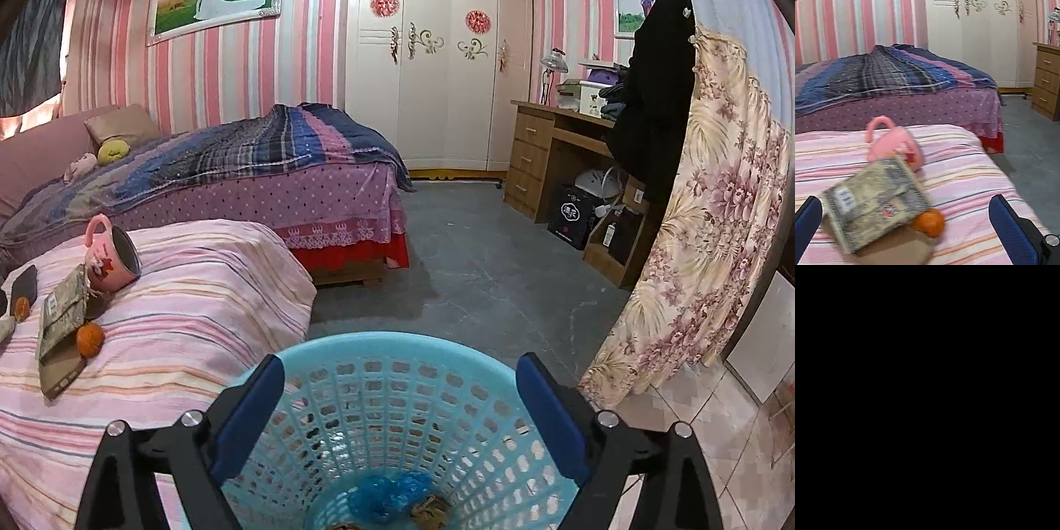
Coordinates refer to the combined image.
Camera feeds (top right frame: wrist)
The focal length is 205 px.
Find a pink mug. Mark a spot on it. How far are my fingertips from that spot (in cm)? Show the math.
Where the fingertips would meet: pixel (903, 193), depth ≈ 13.1 cm
Pink mug: pixel (894, 142), depth ≈ 30.7 cm
Forward = object depth - fingertip depth = 30.7 - 13.1 = 17.6 cm
Right of the fingertips ≈ -1.4 cm
Down from the fingertips ≈ -3.3 cm
Total distance = √(forward² + right² + down²) = √(17.6² + (-1.4)² + (-3.3)²) = 18.0 cm
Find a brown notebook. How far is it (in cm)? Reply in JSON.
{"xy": [896, 257], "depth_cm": 20.4}
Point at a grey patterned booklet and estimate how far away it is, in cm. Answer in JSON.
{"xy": [876, 211], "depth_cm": 23.5}
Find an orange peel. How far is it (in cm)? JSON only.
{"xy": [930, 221], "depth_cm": 22.3}
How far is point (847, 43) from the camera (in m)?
2.475
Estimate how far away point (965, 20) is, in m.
1.950
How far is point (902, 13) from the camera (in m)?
2.374
